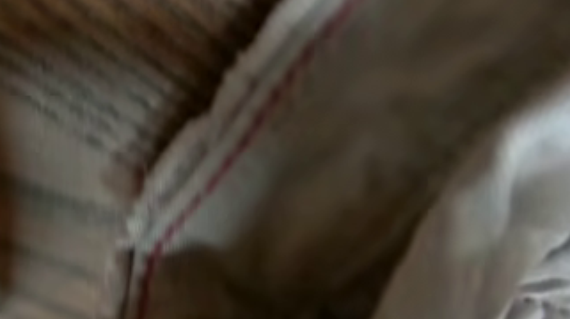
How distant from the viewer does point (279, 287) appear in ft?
0.320

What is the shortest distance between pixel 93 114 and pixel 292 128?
1.12 inches

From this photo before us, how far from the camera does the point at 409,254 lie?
9.3cm

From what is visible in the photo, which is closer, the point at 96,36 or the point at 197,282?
the point at 96,36

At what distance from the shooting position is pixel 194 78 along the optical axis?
0.079 m

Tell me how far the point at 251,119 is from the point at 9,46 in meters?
0.034

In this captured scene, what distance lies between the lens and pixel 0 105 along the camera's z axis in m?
0.076

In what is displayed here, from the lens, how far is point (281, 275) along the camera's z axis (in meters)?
0.096

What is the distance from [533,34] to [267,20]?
36 mm

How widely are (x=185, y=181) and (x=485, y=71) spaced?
4.5 cm

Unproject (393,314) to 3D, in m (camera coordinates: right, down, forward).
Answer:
(0.016, 0.023, 0.091)

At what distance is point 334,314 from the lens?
9.9 cm

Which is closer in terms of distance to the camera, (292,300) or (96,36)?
(96,36)

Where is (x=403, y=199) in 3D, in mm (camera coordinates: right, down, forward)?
(18, 6, 92)

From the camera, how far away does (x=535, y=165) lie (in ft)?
0.298

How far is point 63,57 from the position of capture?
7.3cm

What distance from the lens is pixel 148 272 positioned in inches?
3.67

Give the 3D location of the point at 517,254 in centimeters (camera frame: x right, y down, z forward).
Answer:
(3.6, 1.5, 9.7)

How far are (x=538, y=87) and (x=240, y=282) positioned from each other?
5.3cm
